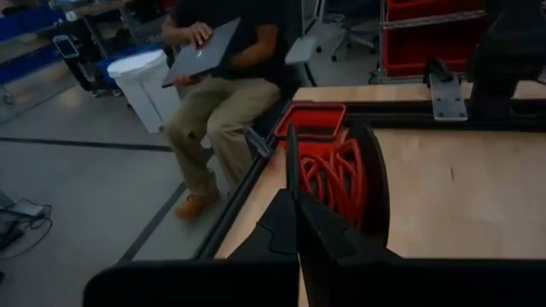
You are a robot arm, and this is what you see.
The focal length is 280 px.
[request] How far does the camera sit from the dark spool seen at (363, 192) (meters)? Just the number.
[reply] 0.127
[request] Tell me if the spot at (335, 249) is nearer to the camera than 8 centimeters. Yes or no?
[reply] Yes.
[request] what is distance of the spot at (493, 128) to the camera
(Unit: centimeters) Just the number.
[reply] 45.4
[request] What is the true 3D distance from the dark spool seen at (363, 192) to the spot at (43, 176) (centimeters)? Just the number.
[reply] 296.4
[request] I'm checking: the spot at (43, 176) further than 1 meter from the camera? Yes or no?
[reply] Yes.
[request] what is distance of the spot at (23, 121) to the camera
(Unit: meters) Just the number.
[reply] 3.568
